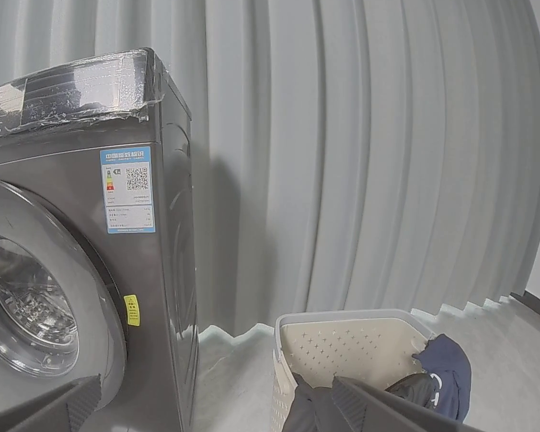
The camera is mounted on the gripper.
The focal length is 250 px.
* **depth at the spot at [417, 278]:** 107 centimeters
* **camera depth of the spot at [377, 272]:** 103 centimeters
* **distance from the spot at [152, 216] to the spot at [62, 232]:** 12 centimeters
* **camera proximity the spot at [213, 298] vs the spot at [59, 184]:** the spot at [59, 184]
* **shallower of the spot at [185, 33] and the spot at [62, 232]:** the spot at [62, 232]
